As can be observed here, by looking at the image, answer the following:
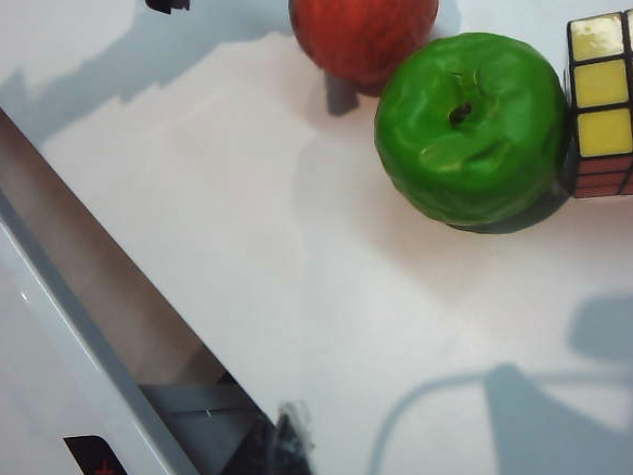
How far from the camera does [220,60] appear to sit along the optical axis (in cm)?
33.4

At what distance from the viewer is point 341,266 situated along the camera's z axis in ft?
0.89

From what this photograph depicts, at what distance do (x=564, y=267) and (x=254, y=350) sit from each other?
0.17 meters

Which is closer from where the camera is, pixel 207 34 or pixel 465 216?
pixel 465 216

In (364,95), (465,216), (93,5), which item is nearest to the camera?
(465,216)

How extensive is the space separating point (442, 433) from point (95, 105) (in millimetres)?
331

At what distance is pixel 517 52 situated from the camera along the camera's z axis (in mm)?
185

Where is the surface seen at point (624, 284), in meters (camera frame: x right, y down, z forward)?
(0.135, 0.021, 0.215)

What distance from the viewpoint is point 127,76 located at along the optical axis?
1.211 feet

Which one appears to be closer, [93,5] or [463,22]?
[463,22]

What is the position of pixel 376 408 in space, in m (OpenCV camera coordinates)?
(0.031, 0.087, 0.252)

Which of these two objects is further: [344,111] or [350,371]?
[344,111]

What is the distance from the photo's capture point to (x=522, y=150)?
7.07 inches

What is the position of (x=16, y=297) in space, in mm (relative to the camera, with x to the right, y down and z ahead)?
(-231, 46, 385)

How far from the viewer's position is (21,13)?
0.44 metres

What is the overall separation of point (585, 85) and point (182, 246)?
0.791ft

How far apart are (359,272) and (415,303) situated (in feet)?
0.11

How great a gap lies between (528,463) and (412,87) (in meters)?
0.17

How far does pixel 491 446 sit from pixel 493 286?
73mm

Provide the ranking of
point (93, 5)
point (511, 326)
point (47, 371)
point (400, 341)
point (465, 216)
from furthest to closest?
point (93, 5) → point (47, 371) → point (400, 341) → point (511, 326) → point (465, 216)

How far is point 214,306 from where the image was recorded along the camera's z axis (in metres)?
0.30

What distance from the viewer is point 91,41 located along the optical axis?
1.291 ft

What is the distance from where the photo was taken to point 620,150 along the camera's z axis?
0.17 metres
